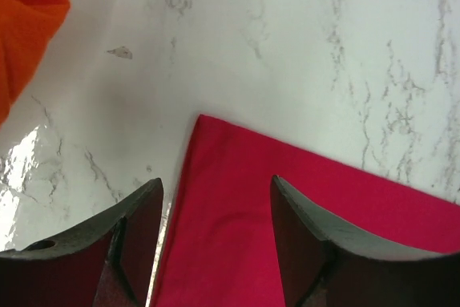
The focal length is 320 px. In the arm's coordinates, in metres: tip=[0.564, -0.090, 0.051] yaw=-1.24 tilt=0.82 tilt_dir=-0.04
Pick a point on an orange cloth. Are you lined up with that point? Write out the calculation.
Orange cloth: pixel (14, 5)
Going straight down, the gripper lands at: (194, 172)
Gap right in the image ≈ -0.067 m
Gap up in the image ≈ 0.062 m
Image right, in the arm's axes = (cos(yaw), sin(yaw)) = (cos(-1.24), sin(-1.24)) = (0.325, -0.946)
Image up, in the arm's axes = (-sin(yaw), cos(yaw)) = (0.946, 0.325)
Move = gap right × image right + gap up × image up = -0.067 × (0.325, -0.946) + 0.062 × (0.946, 0.325) = (0.037, 0.084) m
Target = tip + move = (0.564, -0.090) + (0.037, 0.084) = (0.601, -0.006) m
Length of the move = √(0.037² + 0.084²) = 0.092 m
Lined up (within 0.02 m)? 0.092 ≥ 0.02, so no
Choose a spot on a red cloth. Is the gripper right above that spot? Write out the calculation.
Red cloth: pixel (218, 286)
Going straight down, the gripper lands at: (194, 172)
Gap right in the image ≈ 0.015 m
Gap up in the image ≈ -0.075 m
Image right, in the arm's axes = (cos(yaw), sin(yaw)) = (cos(-1.24), sin(-1.24)) = (0.325, -0.946)
Image up, in the arm's axes = (-sin(yaw), cos(yaw)) = (0.946, 0.325)
Move = gap right × image right + gap up × image up = 0.015 × (0.325, -0.946) + (-0.075) × (0.946, 0.325) = (-0.066, -0.039) m
Target = tip + move = (0.564, -0.090) + (-0.066, -0.039) = (0.498, -0.129) m
Length of the move = √((-0.066)² + (-0.039)²) = 0.077 m
Lined up (within 0.02 m)? 0.077 ≥ 0.02, so no
